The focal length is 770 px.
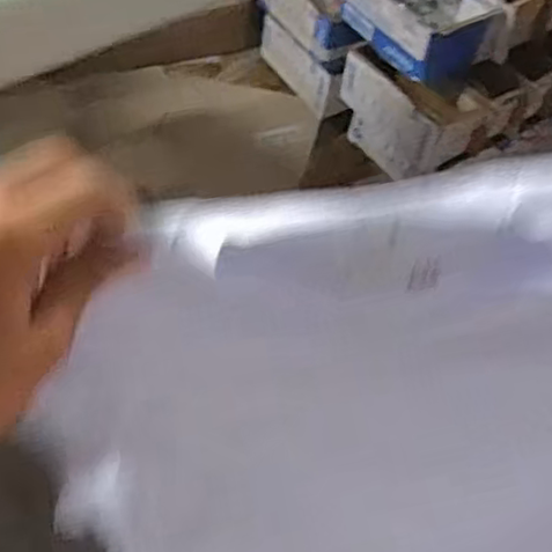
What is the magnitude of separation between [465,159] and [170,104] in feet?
1.316

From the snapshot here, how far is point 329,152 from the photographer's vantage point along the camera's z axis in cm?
101.2

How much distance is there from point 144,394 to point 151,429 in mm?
18

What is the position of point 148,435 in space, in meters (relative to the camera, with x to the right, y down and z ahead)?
(-0.057, 0.071, 0.360)

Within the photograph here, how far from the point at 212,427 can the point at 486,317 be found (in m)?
0.132

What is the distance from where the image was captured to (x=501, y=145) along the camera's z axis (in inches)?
35.22

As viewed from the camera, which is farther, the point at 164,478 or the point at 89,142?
the point at 89,142

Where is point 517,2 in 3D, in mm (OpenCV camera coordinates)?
(267, -301, 815)

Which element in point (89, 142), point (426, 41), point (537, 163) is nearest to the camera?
point (537, 163)

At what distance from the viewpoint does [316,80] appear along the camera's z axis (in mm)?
976

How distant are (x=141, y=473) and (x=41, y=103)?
28.71 inches

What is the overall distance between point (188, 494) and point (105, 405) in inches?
2.22

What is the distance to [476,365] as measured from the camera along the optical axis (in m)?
0.358

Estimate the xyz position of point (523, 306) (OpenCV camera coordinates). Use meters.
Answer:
(0.107, 0.012, 0.336)

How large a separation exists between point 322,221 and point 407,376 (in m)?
0.093

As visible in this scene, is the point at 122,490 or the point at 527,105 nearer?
the point at 122,490

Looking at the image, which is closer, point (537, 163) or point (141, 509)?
point (537, 163)

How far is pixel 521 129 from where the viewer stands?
0.922 m

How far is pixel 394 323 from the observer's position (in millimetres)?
348

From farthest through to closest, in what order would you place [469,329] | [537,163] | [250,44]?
[250,44] → [469,329] → [537,163]

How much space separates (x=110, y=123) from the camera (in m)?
0.986

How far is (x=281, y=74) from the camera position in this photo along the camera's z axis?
1.038m

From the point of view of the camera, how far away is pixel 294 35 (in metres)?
0.966
